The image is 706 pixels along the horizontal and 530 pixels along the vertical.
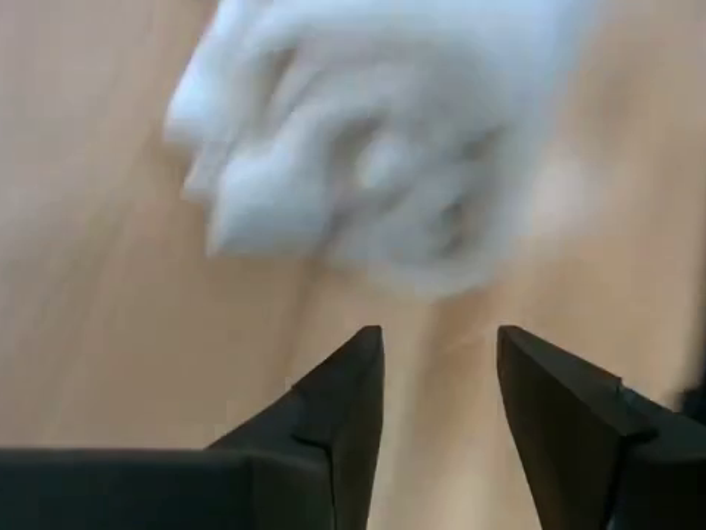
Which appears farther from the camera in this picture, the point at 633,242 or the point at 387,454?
the point at 633,242

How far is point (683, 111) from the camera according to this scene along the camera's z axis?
0.242 meters

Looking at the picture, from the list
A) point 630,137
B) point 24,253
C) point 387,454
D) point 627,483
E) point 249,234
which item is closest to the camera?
point 627,483

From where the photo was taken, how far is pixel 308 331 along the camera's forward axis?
0.139 m

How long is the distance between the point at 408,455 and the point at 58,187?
0.125 m

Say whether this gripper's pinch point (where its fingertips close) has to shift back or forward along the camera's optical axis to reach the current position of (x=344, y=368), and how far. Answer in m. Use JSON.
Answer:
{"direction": "back", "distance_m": 0.027}

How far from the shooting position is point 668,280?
0.240m

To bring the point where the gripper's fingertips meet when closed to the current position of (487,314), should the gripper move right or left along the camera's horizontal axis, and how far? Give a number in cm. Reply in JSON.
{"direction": "right", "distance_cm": 3.0}

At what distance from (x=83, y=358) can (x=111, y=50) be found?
0.231ft

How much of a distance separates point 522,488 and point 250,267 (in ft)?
0.474

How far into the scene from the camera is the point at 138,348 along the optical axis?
4.68 inches

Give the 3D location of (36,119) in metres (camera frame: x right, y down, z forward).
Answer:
(-0.067, -0.031, 0.107)

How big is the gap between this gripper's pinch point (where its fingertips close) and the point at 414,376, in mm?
53

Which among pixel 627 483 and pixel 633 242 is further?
pixel 633 242

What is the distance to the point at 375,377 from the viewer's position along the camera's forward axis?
0.286 ft

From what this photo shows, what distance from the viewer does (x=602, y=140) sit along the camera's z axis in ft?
0.677

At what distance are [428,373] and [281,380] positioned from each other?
53mm

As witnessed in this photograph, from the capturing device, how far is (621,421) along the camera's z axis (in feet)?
0.194

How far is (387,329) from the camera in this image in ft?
0.501

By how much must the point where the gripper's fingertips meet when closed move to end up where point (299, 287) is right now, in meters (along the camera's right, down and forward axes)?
(-0.035, -0.014, 0.030)

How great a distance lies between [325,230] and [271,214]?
1.7 centimetres

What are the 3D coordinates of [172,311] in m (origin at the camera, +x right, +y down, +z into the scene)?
(-0.044, 0.012, 0.122)

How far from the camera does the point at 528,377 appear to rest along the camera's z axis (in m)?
0.083

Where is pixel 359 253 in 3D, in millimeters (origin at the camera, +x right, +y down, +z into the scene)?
(2, -3, 146)

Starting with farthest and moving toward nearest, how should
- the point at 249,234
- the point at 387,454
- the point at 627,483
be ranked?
the point at 387,454, the point at 249,234, the point at 627,483

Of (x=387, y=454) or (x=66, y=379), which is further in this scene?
(x=387, y=454)
